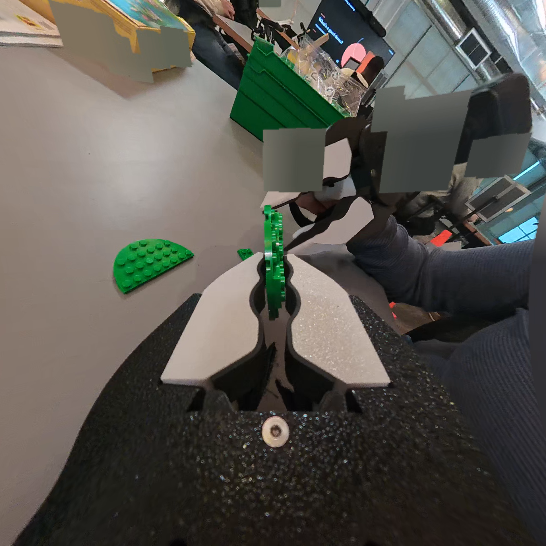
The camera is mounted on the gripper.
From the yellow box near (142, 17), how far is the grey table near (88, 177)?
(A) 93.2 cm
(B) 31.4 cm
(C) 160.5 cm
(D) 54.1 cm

(B) 31.4 cm

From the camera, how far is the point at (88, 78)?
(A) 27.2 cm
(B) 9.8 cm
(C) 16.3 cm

(A) 27.2 cm

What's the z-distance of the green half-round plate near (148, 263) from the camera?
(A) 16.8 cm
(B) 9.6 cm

(A) 16.8 cm

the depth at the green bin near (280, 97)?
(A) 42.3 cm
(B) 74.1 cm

(A) 42.3 cm

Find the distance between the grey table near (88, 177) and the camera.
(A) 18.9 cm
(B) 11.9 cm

(A) 18.9 cm

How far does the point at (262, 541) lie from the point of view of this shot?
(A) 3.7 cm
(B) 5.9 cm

(A) 3.7 cm

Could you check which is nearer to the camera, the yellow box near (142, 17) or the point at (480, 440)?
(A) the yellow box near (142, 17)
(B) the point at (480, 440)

(B) the point at (480, 440)

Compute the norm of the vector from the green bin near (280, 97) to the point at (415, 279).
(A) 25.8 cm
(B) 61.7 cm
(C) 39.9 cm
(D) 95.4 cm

(C) 39.9 cm

